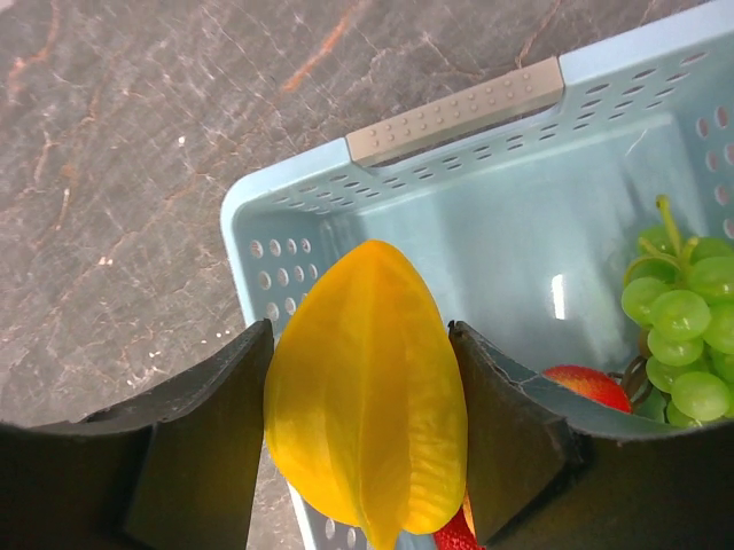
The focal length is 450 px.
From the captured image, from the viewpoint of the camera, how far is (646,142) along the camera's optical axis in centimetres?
21.4

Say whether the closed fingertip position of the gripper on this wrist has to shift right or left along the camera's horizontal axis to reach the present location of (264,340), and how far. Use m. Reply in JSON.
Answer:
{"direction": "left", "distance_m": 0.028}

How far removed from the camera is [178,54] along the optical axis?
0.292 m

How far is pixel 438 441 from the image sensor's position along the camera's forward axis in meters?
0.114

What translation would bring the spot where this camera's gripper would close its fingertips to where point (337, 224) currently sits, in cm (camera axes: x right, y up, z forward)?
(-1.5, 4.8, 11.7)

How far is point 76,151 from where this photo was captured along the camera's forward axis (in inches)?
12.83

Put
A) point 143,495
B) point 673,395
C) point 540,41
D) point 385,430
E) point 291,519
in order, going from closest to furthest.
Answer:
point 143,495 → point 385,430 → point 673,395 → point 540,41 → point 291,519

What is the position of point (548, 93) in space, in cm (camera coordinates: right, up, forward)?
(6.2, 6.2, 15.1)

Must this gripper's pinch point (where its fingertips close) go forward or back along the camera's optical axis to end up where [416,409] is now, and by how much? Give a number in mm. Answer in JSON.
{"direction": "back", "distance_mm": 35}

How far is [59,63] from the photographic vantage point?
0.325m

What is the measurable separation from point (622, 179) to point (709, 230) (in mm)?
45

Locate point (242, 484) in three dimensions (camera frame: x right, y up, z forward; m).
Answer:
(-0.030, -0.050, 0.108)

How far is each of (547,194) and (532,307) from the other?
6.0 centimetres

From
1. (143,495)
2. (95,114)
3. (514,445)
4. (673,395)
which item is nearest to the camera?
(143,495)

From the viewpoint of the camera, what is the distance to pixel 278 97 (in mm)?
273

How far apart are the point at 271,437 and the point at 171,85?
0.866 ft

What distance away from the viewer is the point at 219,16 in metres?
0.281

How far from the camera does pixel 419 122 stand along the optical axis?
0.538 feet

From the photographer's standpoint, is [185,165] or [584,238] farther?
[185,165]

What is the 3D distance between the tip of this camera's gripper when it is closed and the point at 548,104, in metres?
0.108

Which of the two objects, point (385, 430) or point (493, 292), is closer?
point (385, 430)

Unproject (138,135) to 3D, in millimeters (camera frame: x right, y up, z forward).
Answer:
(-158, 98, 308)

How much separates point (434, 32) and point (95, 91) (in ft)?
0.794

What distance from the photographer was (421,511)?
11.7 cm

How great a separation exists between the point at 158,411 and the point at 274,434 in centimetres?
5.3

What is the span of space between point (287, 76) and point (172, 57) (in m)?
0.088

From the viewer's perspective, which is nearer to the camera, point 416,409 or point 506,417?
point 506,417
